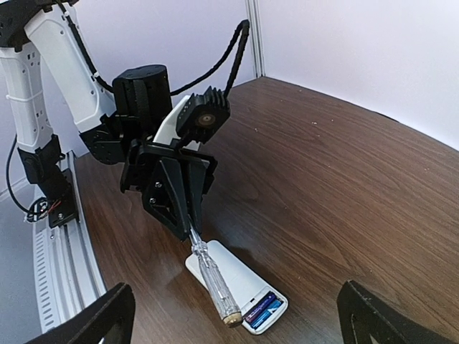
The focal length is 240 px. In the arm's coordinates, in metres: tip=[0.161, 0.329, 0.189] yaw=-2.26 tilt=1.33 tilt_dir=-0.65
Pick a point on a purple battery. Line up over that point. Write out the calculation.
Purple battery: pixel (257, 309)
Where the gripper would land: below the picture
Offset right in the picture ≈ -0.003 m
Offset up in the picture ≈ 0.054 m
Picture right, in the arm's axes = (cos(yaw), sin(yaw)) = (cos(-2.26), sin(-2.26)) = (-0.636, -0.772)
Picture up, in the arm's axes = (-sin(yaw), cos(yaw)) = (0.772, -0.636)
Move = offset right × picture right + offset up × picture up = -0.003 × (-0.636, -0.772) + 0.054 × (0.772, -0.636) = (0.044, -0.032) m
New position = tip + move = (0.161, 0.329) + (0.044, -0.032) = (0.205, 0.297) m
Length of the move = √(0.044² + (-0.032)²) = 0.054 m
Lined up to begin with (within 0.02 m)? 0.054 ≥ 0.02, so no
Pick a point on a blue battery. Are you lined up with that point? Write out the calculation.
Blue battery: pixel (276, 304)
Where the gripper would land: below the picture
Offset right in the picture ≈ 0.019 m
Offset up in the picture ≈ 0.059 m
Picture right, in the arm's axes = (cos(yaw), sin(yaw)) = (cos(-2.26), sin(-2.26)) = (-0.636, -0.772)
Picture up, in the arm's axes = (-sin(yaw), cos(yaw)) = (0.772, -0.636)
Move = offset right × picture right + offset up × picture up = 0.019 × (-0.636, -0.772) + 0.059 × (0.772, -0.636) = (0.033, -0.052) m
New position = tip + move = (0.161, 0.329) + (0.033, -0.052) = (0.194, 0.277) m
Length of the move = √(0.033² + (-0.052)²) = 0.062 m
Lined up (within 0.02 m)? 0.062 ≥ 0.02, so no
